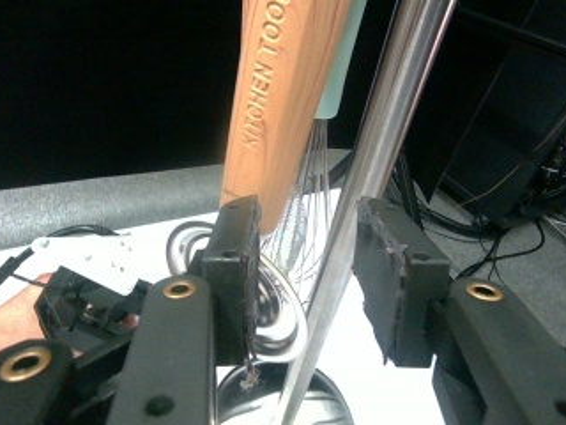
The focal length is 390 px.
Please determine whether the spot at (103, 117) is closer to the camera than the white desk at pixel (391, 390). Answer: No.
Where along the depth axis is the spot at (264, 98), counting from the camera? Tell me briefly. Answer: Approximately 0.09 m.
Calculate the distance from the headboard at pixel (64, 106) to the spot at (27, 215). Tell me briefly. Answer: I don't see any headboard in this image.
